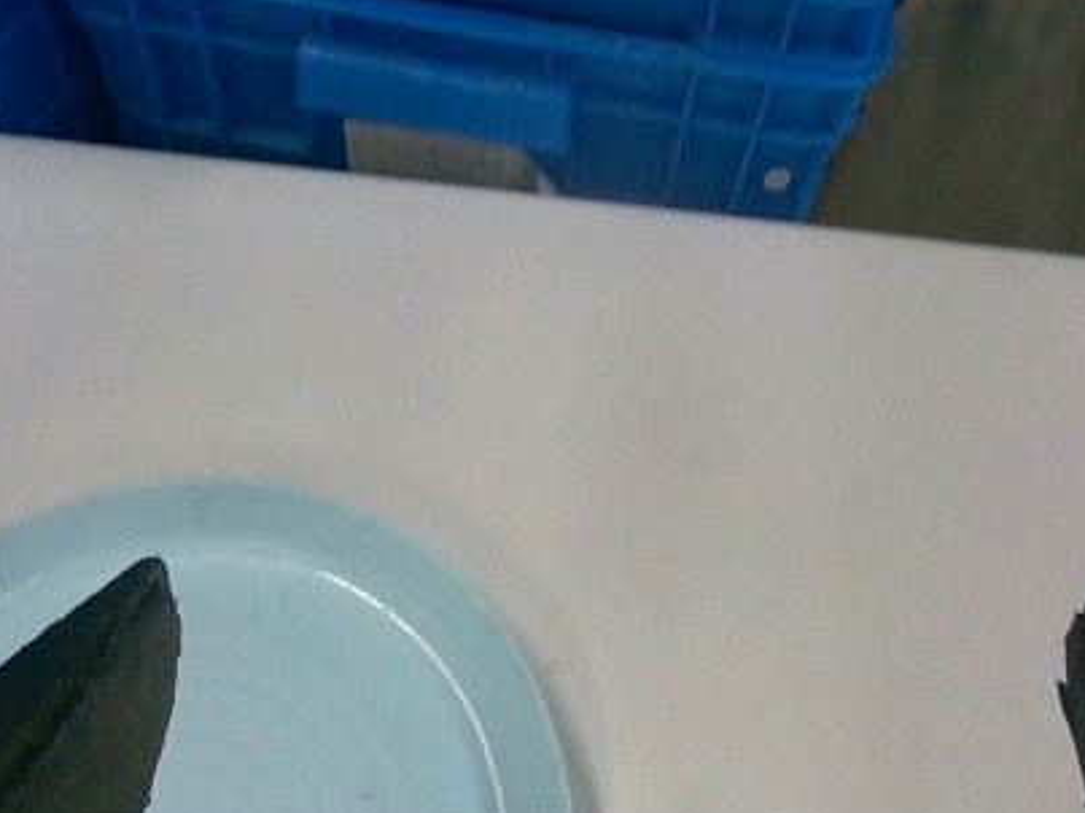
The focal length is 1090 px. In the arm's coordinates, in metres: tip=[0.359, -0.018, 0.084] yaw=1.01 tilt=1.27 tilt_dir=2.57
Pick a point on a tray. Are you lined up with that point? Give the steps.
Tray: pixel (319, 765)
Where the gripper would land if lowered straight down: below the image
Offset right in the image ≈ -0.050 m
Offset up in the image ≈ 0.049 m
Image right, in the arm's axes = (cos(yaw), sin(yaw)) = (cos(1.01), sin(1.01)) = (0.532, 0.847)
Image up, in the arm's axes = (-sin(yaw), cos(yaw)) = (-0.847, 0.532)
Move = offset right × image right + offset up × image up = -0.050 × (0.532, 0.847) + 0.049 × (-0.847, 0.532) = (-0.068, -0.016) m
New position = tip + move = (0.359, -0.018) + (-0.068, -0.016) = (0.291, -0.034) m
Distance to move = √((-0.068)² + (-0.016)²) = 0.070 m
Lined up (within 0.02 m)? 0.070 ≥ 0.02, so no
